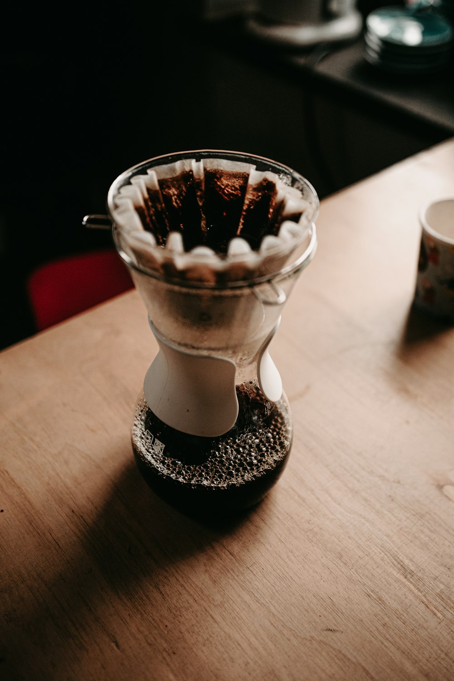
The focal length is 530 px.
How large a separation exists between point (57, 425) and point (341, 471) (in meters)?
0.31

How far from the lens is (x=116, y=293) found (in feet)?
3.48

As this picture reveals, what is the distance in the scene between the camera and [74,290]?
41.6 inches

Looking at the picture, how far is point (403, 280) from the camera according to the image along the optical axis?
0.77m

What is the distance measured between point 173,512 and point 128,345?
0.24 metres

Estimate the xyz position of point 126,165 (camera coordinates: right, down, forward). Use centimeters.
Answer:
(-39, -68, 207)

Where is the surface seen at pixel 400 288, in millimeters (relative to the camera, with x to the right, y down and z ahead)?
(250, -76, 761)

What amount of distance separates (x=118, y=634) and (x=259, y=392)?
9.1 inches

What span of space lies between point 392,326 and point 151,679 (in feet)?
1.63

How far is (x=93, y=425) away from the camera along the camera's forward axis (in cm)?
59

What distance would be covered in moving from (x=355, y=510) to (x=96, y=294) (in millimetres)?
713

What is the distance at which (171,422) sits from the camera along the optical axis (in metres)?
0.46

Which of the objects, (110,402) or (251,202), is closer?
(251,202)

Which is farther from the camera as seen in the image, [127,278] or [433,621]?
[127,278]

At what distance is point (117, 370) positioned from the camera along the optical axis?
64 centimetres

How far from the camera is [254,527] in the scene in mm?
502

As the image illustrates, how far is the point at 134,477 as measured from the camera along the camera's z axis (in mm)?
539

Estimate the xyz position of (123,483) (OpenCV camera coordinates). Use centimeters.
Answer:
(-10, 14, 53)

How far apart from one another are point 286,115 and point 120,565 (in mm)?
1948

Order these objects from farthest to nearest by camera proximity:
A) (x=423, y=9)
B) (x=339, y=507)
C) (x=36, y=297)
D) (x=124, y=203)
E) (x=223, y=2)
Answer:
(x=223, y=2) > (x=423, y=9) > (x=36, y=297) > (x=339, y=507) > (x=124, y=203)

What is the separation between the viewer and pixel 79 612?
1.44 feet

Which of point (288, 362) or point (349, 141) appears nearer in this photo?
point (288, 362)

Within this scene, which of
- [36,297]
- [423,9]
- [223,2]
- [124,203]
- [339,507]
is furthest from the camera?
[223,2]
